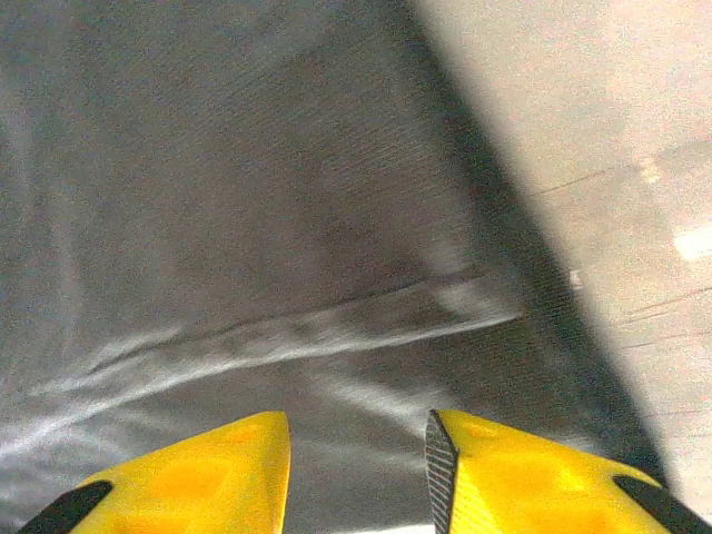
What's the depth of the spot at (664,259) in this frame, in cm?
I'd estimate 8.5 cm.
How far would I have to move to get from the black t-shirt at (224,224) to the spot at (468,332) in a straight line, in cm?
It's about 6.5 cm.
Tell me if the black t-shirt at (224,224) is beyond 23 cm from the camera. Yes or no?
no
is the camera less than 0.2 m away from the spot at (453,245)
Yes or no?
yes
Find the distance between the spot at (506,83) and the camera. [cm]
Roughly 7.6 cm.
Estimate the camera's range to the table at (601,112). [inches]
Approximately 2.9 in.
